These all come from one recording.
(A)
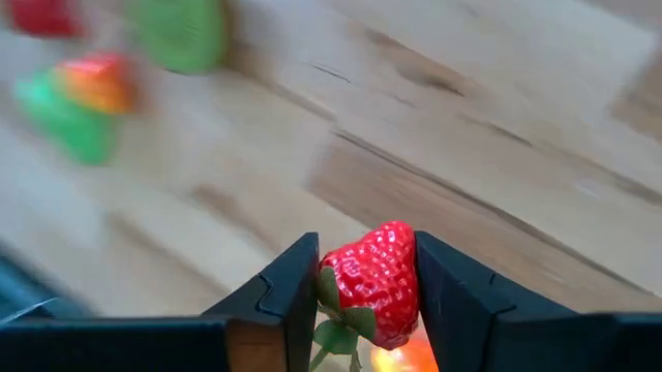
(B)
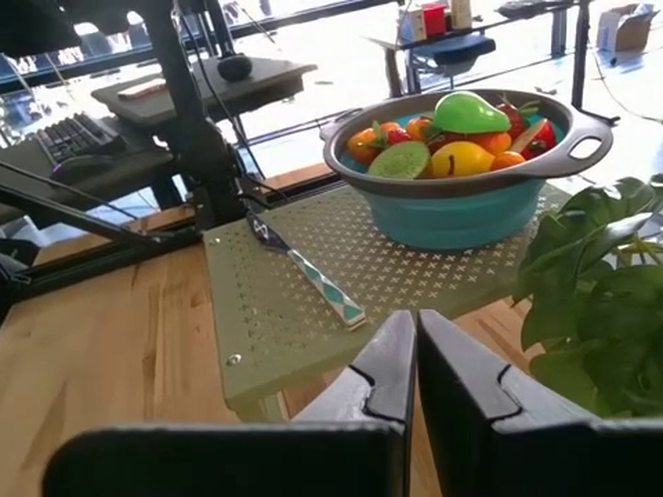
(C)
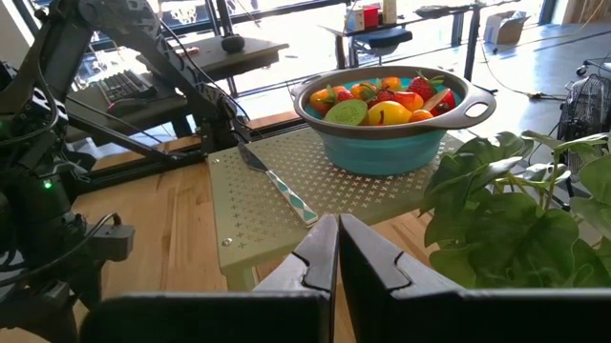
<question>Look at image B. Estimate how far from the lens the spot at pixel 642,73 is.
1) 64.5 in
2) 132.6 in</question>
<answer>2)</answer>
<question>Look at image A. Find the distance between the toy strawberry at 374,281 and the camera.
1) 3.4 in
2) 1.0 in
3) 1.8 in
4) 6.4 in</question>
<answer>1)</answer>
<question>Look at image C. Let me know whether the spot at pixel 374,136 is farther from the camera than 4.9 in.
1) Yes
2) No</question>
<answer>1)</answer>
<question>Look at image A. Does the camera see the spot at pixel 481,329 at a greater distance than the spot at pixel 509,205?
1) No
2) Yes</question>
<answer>1)</answer>
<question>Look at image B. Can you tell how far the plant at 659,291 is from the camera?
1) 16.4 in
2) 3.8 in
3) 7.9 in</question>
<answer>3)</answer>
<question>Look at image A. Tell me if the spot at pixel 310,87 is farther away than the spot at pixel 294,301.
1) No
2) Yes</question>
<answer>2)</answer>
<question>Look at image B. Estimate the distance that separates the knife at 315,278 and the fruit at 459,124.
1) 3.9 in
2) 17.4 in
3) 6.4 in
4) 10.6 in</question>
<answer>3)</answer>
